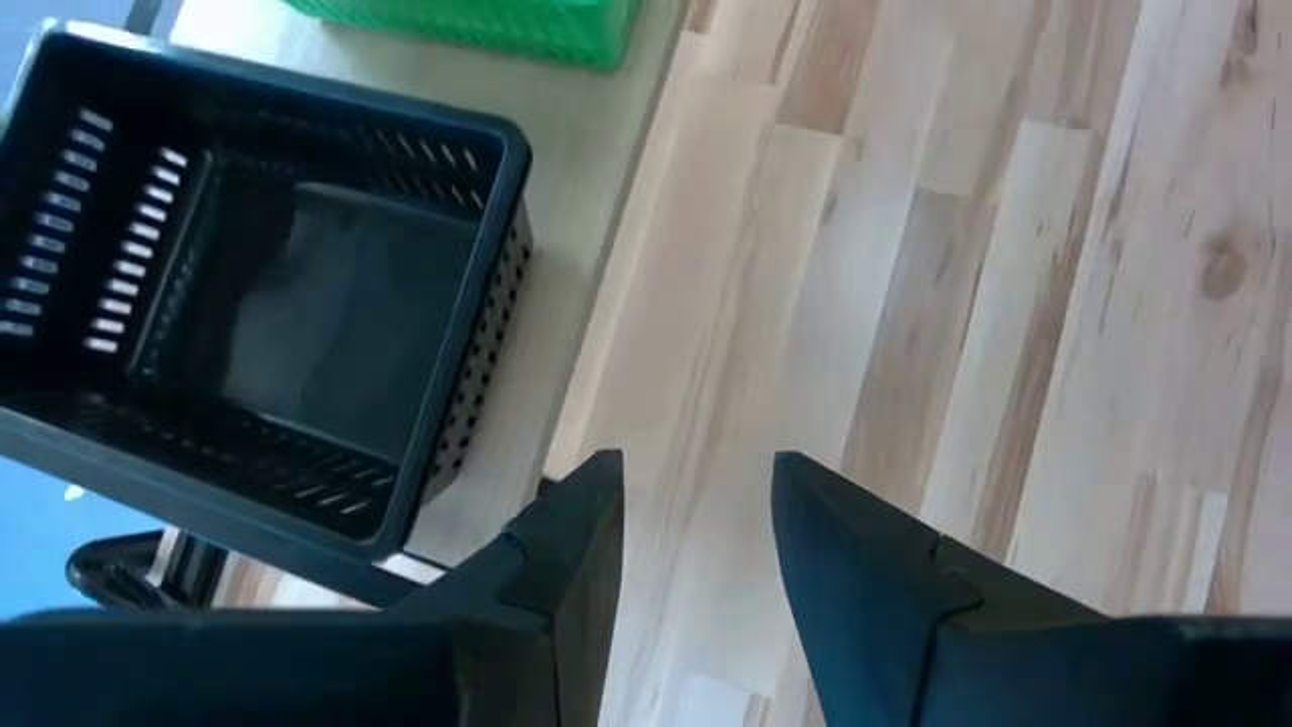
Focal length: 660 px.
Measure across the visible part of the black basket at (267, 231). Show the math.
Physical size ≈ 12.9 cm
Edge pixels: (190, 528), (292, 75)
Apparent size = sqrt((292 - 190)^2 + (528 - 75)^2) = 464 px
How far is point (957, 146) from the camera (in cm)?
34.9
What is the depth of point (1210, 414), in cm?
31.3
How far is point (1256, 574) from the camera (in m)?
0.30
